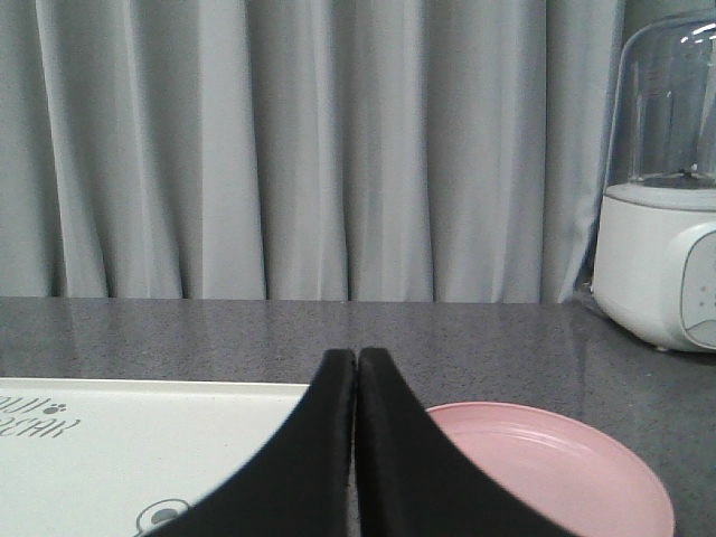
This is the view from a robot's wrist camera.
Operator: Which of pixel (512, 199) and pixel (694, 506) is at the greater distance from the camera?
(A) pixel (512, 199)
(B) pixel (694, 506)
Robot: (A) pixel (512, 199)
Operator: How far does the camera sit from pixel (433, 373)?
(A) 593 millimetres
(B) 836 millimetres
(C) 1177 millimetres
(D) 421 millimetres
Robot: (A) 593 millimetres
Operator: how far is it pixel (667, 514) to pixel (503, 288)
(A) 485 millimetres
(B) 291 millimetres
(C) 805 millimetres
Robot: (A) 485 millimetres
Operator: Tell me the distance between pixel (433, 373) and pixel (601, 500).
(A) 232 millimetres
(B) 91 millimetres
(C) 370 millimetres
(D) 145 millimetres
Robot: (A) 232 millimetres
